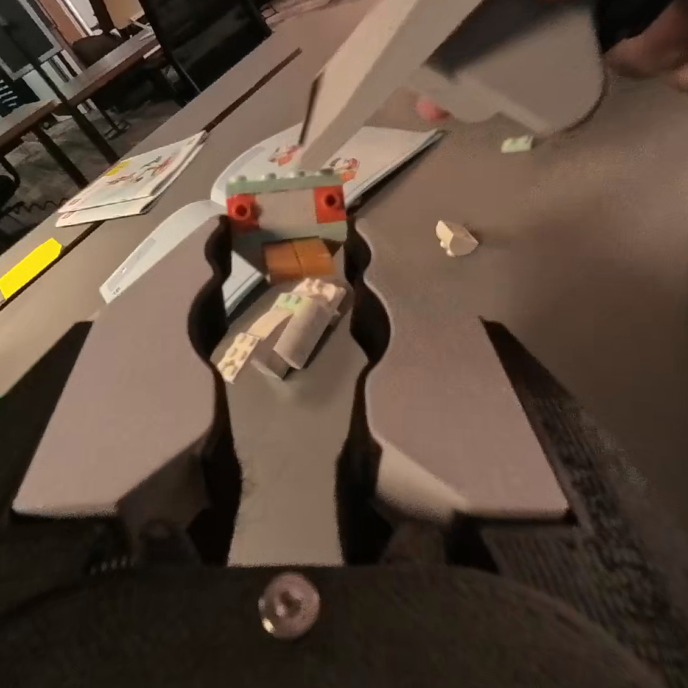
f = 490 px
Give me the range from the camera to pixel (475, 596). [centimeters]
About 5.7 cm

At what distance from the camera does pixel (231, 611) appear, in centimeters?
About 5.3 cm

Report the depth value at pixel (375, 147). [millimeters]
About 344 mm

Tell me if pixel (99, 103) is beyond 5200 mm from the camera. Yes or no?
No

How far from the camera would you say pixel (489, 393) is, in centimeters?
About 8.4 cm

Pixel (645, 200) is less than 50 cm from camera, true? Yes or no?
Yes

